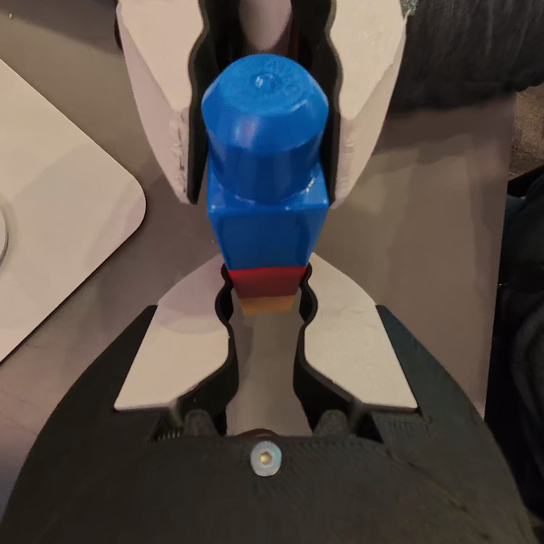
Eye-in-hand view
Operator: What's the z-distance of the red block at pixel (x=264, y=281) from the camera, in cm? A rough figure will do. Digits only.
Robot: 11
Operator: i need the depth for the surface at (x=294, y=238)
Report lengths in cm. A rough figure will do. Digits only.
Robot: 8
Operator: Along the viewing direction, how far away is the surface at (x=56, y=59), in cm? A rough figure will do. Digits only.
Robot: 19
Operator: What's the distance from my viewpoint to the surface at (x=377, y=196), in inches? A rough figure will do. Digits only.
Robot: 10
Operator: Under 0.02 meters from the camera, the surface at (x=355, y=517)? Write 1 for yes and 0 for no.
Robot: 0
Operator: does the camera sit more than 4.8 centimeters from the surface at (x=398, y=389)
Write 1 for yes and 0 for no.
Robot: 1
